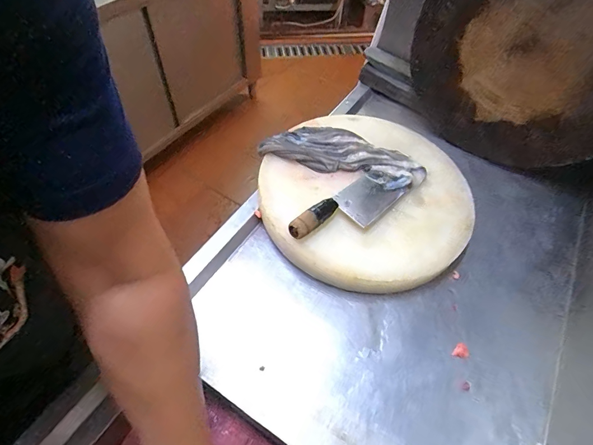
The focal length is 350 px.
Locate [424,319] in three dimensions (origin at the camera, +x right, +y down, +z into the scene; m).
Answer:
(0.199, 0.151, 0.552)

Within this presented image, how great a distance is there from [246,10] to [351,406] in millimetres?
1866

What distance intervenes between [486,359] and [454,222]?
0.223m

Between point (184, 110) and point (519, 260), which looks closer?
point (519, 260)

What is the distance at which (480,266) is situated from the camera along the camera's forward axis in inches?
24.51

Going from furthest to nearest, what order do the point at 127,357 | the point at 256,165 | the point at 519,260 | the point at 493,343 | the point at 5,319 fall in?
the point at 256,165 → the point at 519,260 → the point at 493,343 → the point at 127,357 → the point at 5,319

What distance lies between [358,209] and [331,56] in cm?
229.3

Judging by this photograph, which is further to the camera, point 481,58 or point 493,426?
point 481,58

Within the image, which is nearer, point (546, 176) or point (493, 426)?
point (493, 426)

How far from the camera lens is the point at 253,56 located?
186.3 centimetres

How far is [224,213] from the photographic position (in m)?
1.654

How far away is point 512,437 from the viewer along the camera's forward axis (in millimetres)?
462

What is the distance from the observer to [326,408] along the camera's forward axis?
1.566 feet

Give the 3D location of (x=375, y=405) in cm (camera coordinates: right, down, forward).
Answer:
(10.7, 24.9, 48.1)

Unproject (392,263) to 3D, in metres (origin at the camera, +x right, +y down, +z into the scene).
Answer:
(0.154, 0.065, 0.568)

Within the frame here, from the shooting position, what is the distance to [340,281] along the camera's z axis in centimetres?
55.7

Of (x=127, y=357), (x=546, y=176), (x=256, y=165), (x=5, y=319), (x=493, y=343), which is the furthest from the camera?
(x=256, y=165)

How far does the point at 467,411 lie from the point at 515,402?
2.71 inches

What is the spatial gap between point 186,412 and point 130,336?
98 millimetres

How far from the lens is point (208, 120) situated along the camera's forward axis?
205.9 centimetres

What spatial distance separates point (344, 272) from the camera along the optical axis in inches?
21.35

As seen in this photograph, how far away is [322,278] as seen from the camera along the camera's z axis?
0.570 m

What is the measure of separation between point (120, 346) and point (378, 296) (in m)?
0.387
